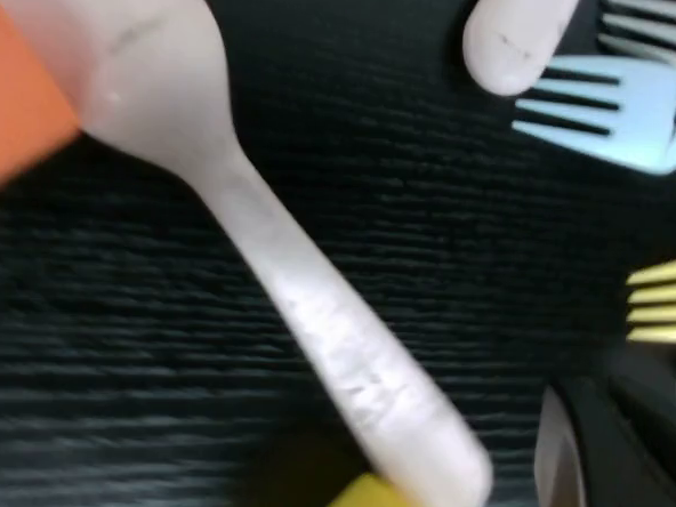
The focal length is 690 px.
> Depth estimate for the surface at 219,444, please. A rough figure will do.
6 inches.
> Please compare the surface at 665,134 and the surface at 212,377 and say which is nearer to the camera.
The surface at 212,377.
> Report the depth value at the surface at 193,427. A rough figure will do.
6 inches.
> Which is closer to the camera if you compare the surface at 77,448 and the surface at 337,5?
The surface at 77,448.
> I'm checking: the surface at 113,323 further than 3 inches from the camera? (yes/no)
Yes.
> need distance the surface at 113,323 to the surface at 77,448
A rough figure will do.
1 inch.
